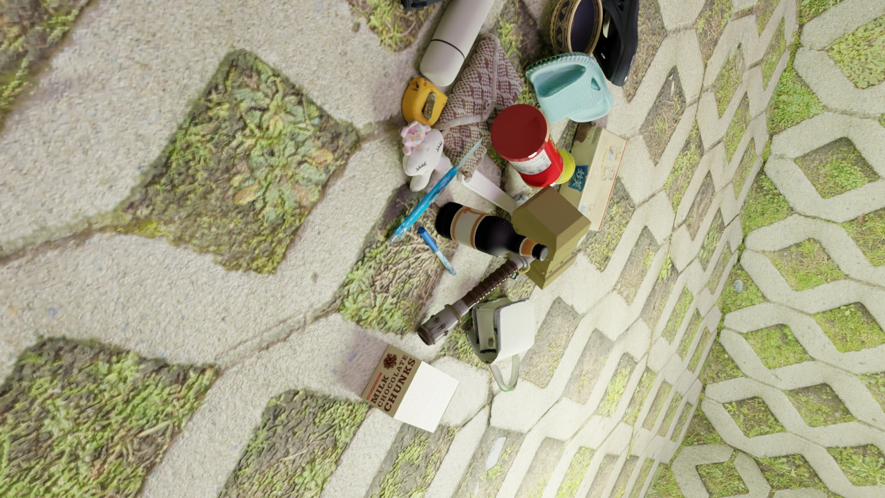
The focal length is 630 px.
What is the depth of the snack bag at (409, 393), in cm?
105.2
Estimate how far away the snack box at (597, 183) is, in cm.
132.9
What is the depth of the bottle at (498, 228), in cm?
96.1
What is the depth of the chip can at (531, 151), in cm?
102.4
